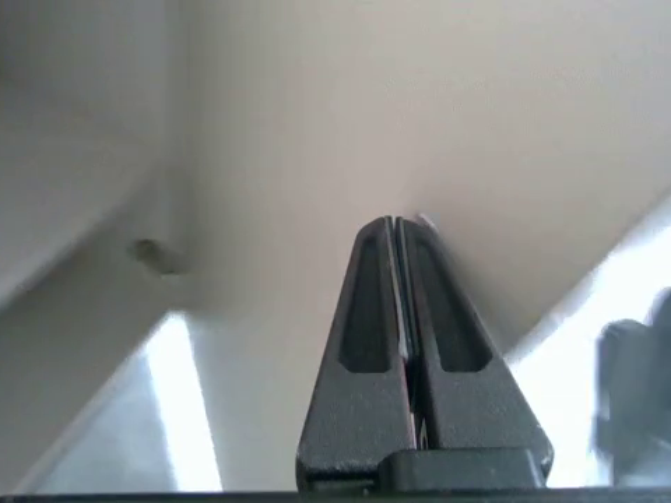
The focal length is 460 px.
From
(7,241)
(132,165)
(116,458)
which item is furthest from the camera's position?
(116,458)

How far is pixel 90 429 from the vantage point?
707 millimetres

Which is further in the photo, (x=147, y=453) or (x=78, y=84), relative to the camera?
(x=147, y=453)

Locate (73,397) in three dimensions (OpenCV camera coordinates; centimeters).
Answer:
(-34.5, 19.3, 61.5)

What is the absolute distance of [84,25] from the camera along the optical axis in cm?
44.5

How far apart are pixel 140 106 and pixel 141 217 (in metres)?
0.158

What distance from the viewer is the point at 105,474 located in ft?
2.213

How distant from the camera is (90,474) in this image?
26.26 inches

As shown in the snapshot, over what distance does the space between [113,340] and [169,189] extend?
0.276 m

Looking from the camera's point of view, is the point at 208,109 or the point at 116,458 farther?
the point at 116,458

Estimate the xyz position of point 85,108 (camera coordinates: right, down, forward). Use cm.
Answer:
(-27.2, -15.6, 51.3)

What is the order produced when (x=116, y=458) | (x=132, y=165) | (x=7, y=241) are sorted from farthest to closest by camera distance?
1. (x=116, y=458)
2. (x=132, y=165)
3. (x=7, y=241)

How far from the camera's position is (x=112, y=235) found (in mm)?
638

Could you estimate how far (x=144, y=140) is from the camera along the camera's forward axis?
1.685 ft

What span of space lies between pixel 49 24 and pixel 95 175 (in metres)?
0.147

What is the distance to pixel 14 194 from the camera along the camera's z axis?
43.6cm

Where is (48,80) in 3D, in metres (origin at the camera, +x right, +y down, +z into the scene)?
(-0.307, -0.184, 0.506)

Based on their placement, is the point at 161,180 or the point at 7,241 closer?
the point at 7,241

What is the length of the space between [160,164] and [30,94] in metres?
0.162

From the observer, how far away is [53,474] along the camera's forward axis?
0.657 meters

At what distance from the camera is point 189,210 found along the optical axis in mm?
548

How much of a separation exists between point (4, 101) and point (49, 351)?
1.078ft

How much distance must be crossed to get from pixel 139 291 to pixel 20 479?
0.273m
